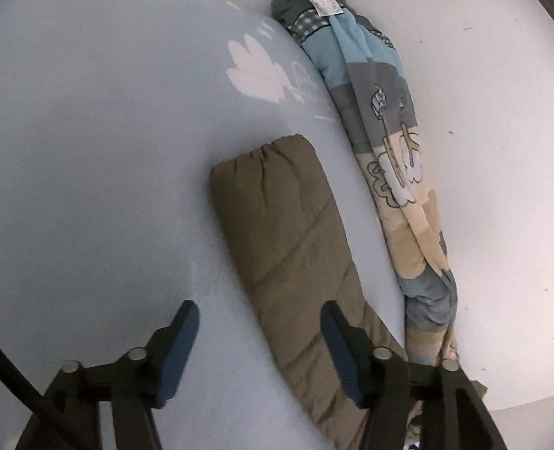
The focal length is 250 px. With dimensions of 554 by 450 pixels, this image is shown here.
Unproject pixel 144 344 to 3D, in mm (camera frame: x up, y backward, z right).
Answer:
(-51, -86, -57)

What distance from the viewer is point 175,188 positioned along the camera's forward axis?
120 mm

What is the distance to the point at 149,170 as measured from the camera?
0.110 meters

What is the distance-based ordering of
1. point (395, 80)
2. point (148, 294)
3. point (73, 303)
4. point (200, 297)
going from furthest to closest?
point (395, 80)
point (200, 297)
point (148, 294)
point (73, 303)

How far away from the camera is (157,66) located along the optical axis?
12.4 centimetres

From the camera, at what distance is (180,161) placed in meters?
0.126

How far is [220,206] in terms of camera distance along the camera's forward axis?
0.453ft

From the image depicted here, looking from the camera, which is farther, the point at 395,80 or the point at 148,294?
the point at 395,80

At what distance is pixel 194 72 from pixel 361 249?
0.291 metres

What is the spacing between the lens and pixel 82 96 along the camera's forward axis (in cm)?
8.2

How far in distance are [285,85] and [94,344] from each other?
0.316 meters

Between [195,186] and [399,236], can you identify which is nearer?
[195,186]

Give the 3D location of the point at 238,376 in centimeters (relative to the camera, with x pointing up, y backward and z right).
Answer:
(-8.6, -11.9, -2.1)

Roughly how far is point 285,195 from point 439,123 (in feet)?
2.806

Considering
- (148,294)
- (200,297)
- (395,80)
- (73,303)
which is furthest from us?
(395,80)

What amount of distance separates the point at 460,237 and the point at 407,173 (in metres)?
0.593

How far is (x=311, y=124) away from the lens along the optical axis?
0.298 meters

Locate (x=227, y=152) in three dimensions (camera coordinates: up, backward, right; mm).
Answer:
(50, -159, -33)

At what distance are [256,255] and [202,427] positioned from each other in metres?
0.105

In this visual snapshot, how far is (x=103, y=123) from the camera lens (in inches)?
3.61

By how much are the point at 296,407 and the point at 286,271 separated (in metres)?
0.108

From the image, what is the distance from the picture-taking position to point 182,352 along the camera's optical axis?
0.259ft

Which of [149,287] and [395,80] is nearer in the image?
[149,287]
